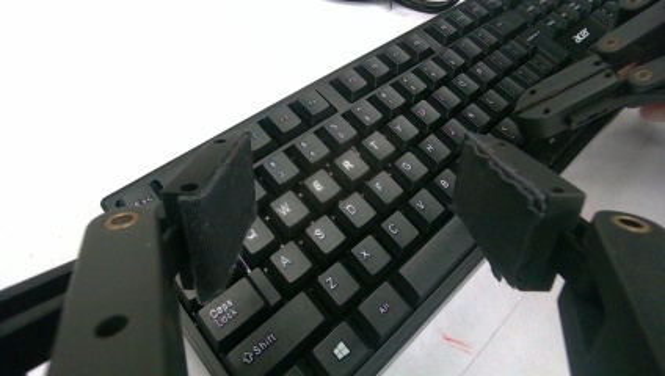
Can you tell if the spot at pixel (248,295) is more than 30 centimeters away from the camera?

no

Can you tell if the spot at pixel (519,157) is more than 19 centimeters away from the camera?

no

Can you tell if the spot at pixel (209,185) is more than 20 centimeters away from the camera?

no

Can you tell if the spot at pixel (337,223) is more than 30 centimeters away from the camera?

no

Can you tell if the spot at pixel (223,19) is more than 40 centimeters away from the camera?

no

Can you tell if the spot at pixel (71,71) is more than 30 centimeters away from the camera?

no

